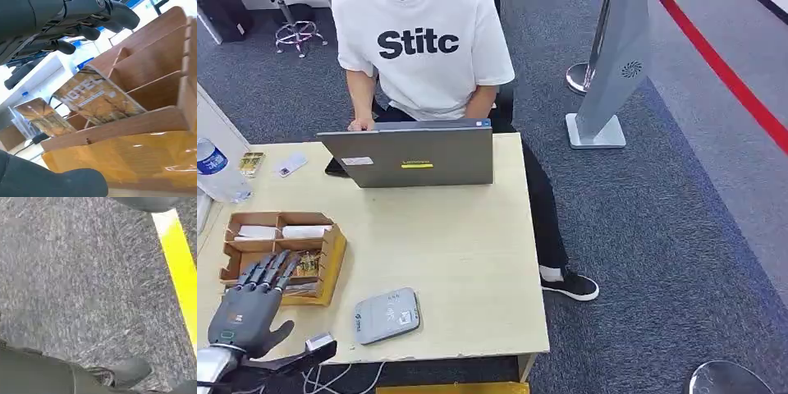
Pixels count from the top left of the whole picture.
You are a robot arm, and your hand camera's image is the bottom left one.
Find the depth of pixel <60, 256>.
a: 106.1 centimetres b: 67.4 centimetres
a
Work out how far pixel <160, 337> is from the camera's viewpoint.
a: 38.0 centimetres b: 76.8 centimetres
b
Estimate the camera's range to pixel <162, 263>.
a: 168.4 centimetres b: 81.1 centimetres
b
